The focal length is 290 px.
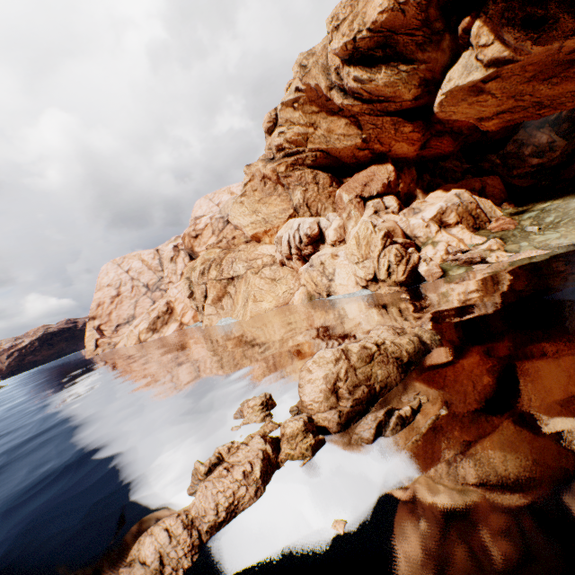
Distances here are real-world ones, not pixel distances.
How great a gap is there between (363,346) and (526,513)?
7585mm

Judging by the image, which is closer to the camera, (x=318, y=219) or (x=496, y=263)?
(x=496, y=263)

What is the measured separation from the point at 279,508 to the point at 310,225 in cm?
4340

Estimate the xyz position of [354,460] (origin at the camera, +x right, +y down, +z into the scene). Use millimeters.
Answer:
(2288, 5912, 9828)

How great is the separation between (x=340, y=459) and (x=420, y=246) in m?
32.1

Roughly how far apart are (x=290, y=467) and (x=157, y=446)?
9.14 m

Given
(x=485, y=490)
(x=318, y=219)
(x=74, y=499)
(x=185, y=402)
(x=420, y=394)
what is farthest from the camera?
(x=318, y=219)

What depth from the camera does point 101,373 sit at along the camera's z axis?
4638 centimetres

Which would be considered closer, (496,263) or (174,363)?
(496,263)

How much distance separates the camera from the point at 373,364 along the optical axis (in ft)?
43.8

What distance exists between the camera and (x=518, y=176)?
48.2 metres

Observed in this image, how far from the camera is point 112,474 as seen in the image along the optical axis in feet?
47.4

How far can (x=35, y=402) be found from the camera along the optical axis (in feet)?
137

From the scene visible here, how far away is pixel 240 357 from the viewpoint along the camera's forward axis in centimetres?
2741

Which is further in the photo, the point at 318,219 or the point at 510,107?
the point at 318,219

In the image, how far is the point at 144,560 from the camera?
8320 millimetres

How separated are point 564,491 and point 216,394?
58.2 ft

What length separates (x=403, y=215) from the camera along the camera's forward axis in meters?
39.4

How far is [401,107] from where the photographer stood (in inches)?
1305

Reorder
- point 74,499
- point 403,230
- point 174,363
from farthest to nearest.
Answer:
point 403,230, point 174,363, point 74,499

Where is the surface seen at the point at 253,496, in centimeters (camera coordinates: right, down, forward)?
(-113, 698, 960)

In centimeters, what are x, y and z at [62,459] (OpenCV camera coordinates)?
(-1432, 1095, 1830)

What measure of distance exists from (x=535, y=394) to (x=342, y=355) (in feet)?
22.3
